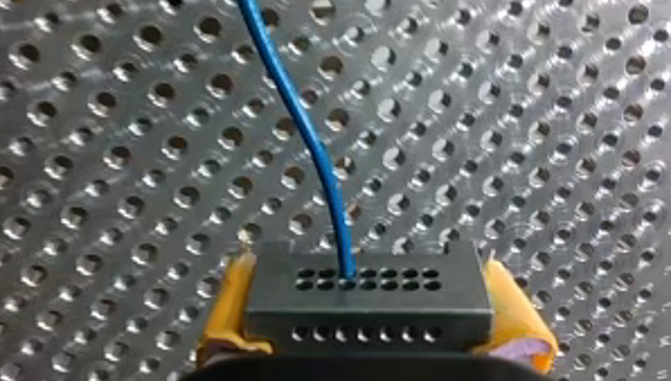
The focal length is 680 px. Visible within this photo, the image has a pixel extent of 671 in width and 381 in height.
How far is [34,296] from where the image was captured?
261mm

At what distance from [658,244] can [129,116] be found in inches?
9.08

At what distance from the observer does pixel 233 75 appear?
24.1 centimetres

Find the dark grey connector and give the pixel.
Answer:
[370, 294]

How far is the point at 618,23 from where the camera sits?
25.7 centimetres

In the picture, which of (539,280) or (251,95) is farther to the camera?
(539,280)

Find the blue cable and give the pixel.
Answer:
(282, 82)

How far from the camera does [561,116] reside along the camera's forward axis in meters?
0.268

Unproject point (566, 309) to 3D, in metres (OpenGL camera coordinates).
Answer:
(0.105, -0.054, -0.307)

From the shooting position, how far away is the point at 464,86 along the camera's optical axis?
0.257 meters

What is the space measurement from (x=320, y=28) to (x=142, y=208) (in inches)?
3.70

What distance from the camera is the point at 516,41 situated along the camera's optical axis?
0.253m

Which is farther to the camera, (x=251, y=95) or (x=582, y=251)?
(x=582, y=251)

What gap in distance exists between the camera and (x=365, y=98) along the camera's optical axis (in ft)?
0.828

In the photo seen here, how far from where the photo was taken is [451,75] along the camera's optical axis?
0.255 m

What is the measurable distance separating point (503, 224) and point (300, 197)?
0.287 ft

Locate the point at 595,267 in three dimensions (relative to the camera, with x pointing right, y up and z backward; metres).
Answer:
(0.116, -0.034, -0.299)

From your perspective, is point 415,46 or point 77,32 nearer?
point 77,32

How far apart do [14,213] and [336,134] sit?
11.9 centimetres
